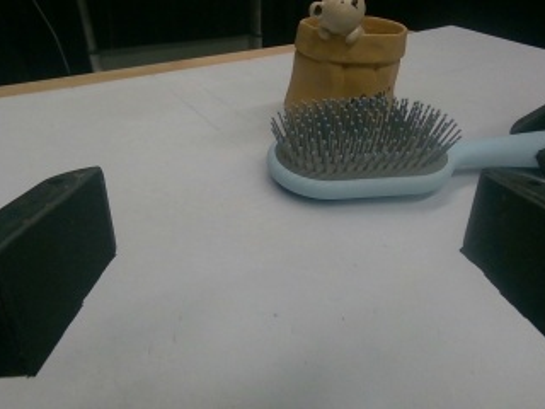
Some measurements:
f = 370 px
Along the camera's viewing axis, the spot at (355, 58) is 24 cm out.
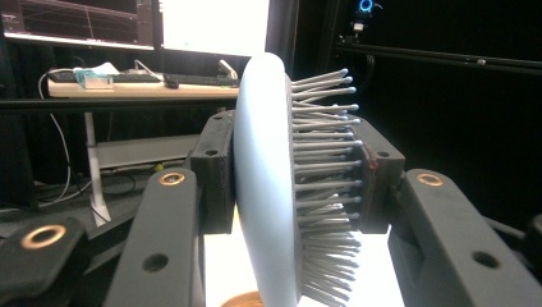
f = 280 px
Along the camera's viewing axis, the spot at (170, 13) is 142 cm out.
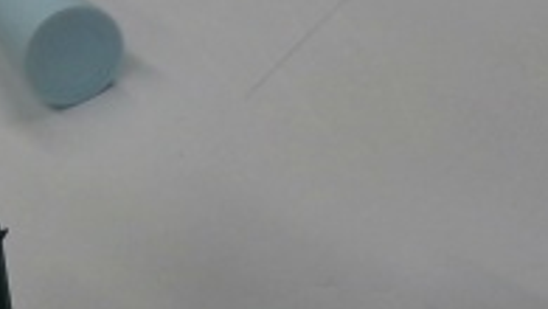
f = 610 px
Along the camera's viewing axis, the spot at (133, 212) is 16 cm out.
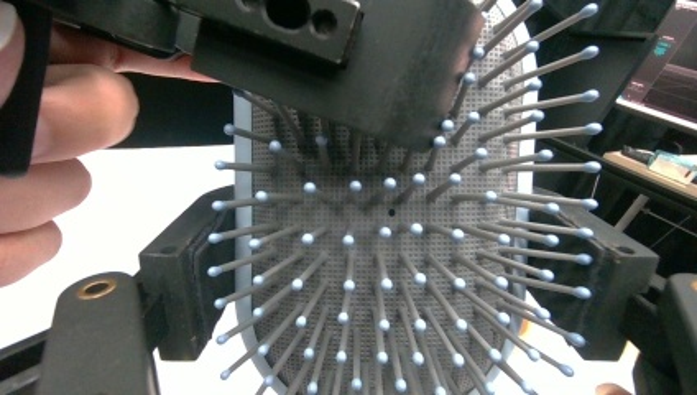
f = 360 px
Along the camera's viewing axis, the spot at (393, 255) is 9 cm out.
